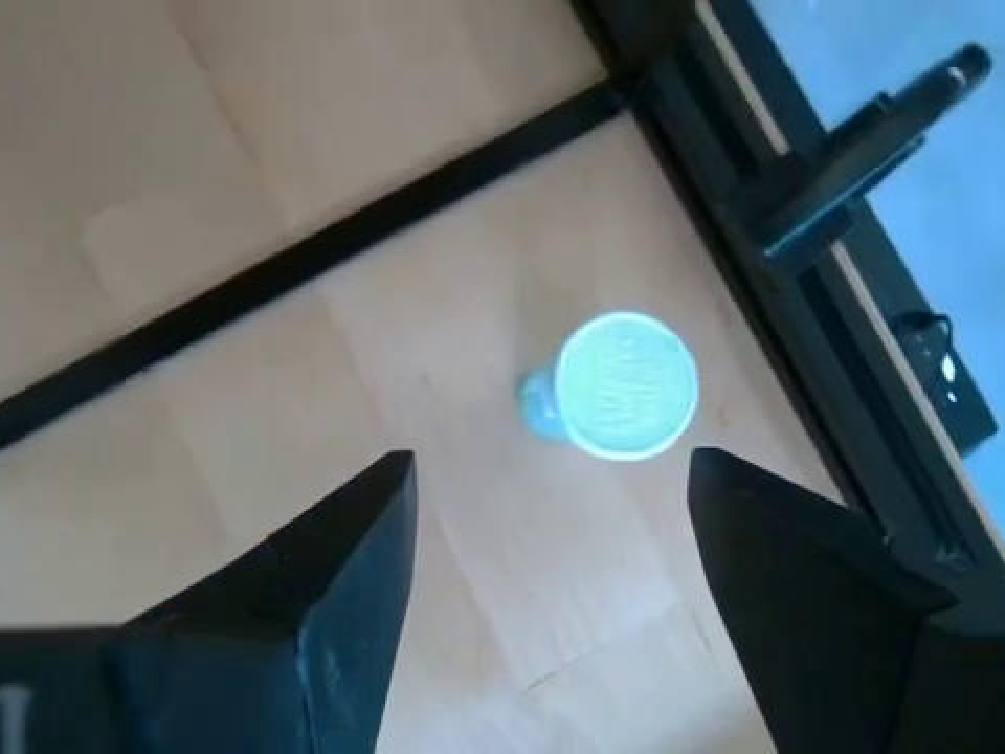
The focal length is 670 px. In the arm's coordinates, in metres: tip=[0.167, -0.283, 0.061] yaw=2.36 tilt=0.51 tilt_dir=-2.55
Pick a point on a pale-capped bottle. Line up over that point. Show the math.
Pale-capped bottle: pixel (620, 388)
Going straight down, the gripper lands at: (503, 480)
Error right in the image ~ 0.013 m
Error up in the image ~ 0.017 m
Image right, in the arm's axes = (cos(yaw), sin(yaw)) = (cos(2.36), sin(2.36)) = (-0.710, 0.704)
Image up, in the arm's axes = (-sin(yaw), cos(yaw)) = (-0.704, -0.710)
Move = error right * image right + error up * image up = 0.013 * (-0.710, 0.704) + 0.017 * (-0.704, -0.710) = (-0.021, -0.003) m
Target = tip + move = (0.167, -0.283) + (-0.021, -0.003) = (0.146, -0.286) m
Distance to move = sqrt((-0.021)**2 + (-0.003)**2) = 0.021 m
Lined up already (within 0.02 m)? 0.021 >= 0.02, so no
